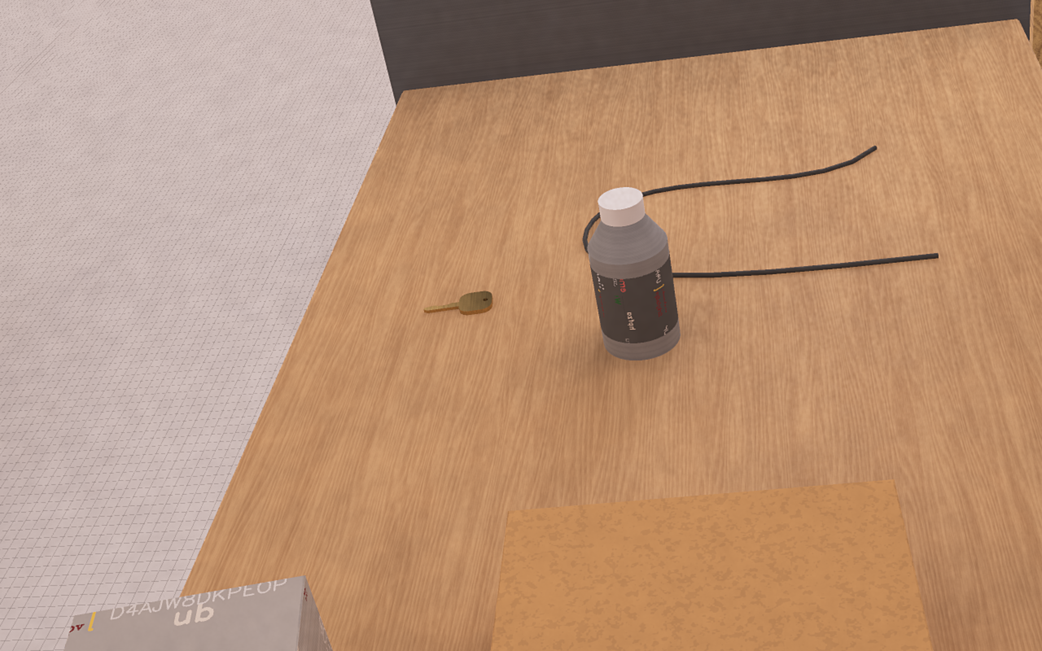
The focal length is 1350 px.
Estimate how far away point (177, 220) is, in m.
3.025
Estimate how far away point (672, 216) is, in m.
1.099
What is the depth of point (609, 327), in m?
0.940
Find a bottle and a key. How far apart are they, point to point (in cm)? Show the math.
Bottle: pixel (632, 279), depth: about 90.6 cm
Key: pixel (467, 304), depth: about 103.7 cm
Gap in the image plane: about 11.7 cm
Depth gap = 103.7 - 90.6 = 13.1 cm
Distance = sqrt(gap in the image plane^2 + depth gap^2) = sqrt(11.7^2 + 13.1^2) = 17.6 cm
